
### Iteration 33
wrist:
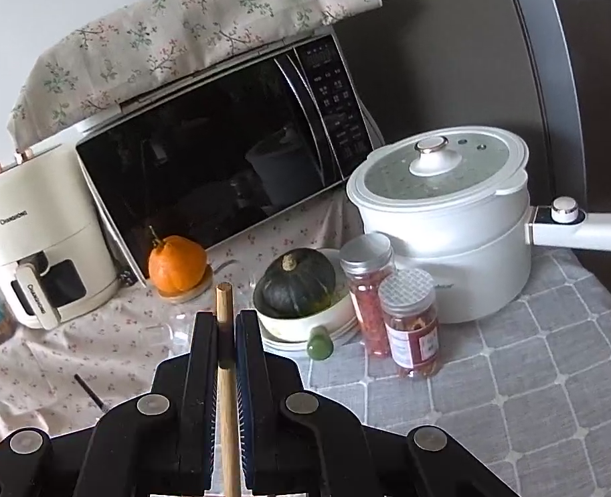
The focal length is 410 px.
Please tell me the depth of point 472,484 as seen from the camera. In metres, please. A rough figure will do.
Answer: 0.06 meters.
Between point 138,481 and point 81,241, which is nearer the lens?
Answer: Point 138,481.

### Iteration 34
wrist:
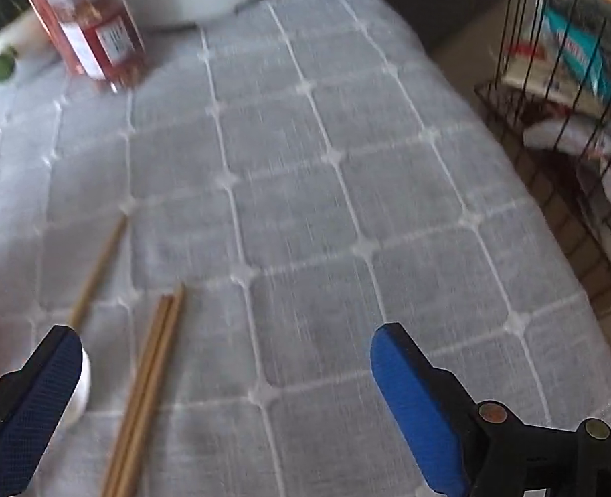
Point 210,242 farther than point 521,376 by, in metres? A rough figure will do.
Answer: 0.05 meters.
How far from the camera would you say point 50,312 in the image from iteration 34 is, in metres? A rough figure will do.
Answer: 0.23 meters.
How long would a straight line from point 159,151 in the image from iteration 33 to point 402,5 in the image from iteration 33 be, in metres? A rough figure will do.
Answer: 0.52 meters.
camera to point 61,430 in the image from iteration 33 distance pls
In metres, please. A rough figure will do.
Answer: 0.63 meters.
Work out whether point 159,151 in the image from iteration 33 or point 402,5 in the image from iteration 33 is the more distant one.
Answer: Point 402,5 in the image from iteration 33.
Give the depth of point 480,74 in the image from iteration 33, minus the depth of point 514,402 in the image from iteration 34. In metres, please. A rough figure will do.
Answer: 0.41 meters.
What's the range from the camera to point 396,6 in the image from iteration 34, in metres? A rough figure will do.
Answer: 0.55 meters.
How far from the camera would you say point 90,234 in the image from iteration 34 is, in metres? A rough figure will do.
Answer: 0.26 meters.
